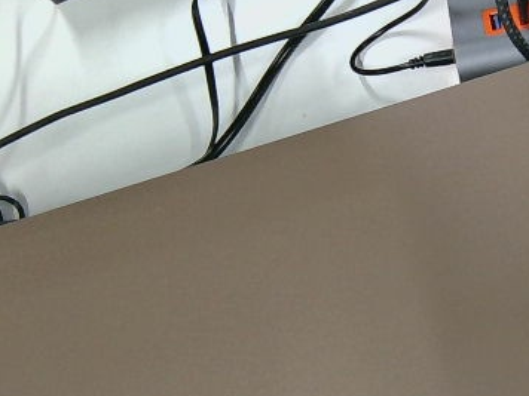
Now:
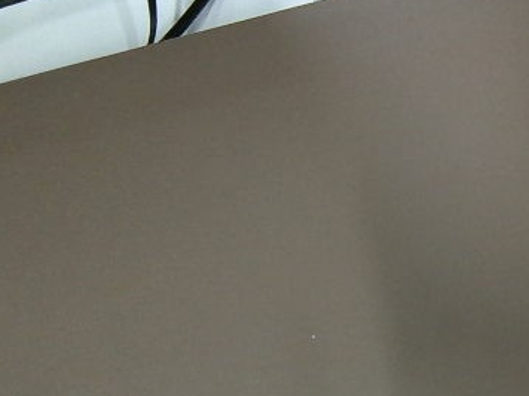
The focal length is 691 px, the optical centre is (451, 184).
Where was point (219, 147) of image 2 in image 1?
[291, 255]
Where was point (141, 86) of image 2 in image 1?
[216, 197]
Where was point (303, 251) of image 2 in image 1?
[376, 356]
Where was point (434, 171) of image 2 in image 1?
[495, 274]
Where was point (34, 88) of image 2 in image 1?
[117, 201]
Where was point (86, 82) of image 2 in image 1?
[165, 194]
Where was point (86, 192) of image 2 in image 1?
[171, 301]
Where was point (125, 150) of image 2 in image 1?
[204, 260]
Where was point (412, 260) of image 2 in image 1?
[479, 363]
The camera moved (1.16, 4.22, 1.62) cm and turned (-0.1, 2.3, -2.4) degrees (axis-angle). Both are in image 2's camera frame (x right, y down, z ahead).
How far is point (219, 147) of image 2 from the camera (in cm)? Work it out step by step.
Match in image 1: (291, 255)
Lens distortion: small
Corrected for the turn = (291, 255) rotated by (0.1, -2.3, 2.4) degrees = (259, 247)
Disparity in y = 247 - 147 = 100 px
Pixels from centre = 247 - 184 = 63 px
Depth = (focal length · move down - pixels from centre · move ahead) / disparity = (691 · 4.22 - 63 · 1.62) / 100 = (2916.02 - 102.06) / 100 = 2813.96 / 100 = 28.1 cm
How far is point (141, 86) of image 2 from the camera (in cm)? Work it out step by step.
Match in image 1: (216, 197)
Lens distortion: small
Corrected for the turn = (216, 197) rotated by (0.1, -2.3, 2.4) degrees = (184, 185)
Disparity in y = 185 - 86 = 99 px
Pixels from centre = 185 - 184 = 1 px
Depth = (focal length · move down - pixels from centre · move ahead) / disparity = (691 · 4.22 - 1 · 1.62) / 99 = (2916.02 - 1.62) / 99 = 2914.4 / 99 = 29.4 cm
